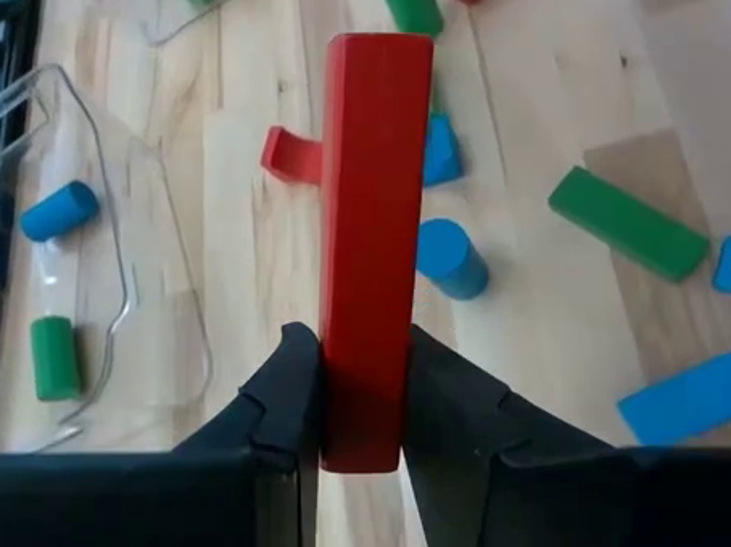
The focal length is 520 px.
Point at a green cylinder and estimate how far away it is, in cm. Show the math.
Position in the image: (52, 337)
Opposite edges: (50, 317), (59, 399)
Size in the image = √((59 - 50)² + (399 - 317)²) = 82 px
Physical size ≈ 6.5 cm
Depth = focal length · physical size / size in the image = 520 · 6.5 / 82 = 41.2 cm
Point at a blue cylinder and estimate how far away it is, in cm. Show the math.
Position in the image: (450, 263)
Opposite edges: (426, 276), (472, 244)
Size in the image = √((472 - 426)² + (276 - 244)²) = 56 px
Physical size ≈ 2.7 cm
Depth = focal length · physical size / size in the image = 520 · 2.7 / 56 = 25.1 cm
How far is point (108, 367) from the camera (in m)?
0.41
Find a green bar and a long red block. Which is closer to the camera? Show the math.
Green bar: pixel (625, 222), depth ≈ 26.6 cm
Long red block: pixel (377, 63), depth ≈ 7.8 cm
Comparison: 7.8 < 26.6
Answer: long red block
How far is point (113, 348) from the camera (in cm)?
41.0
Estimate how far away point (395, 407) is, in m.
0.09
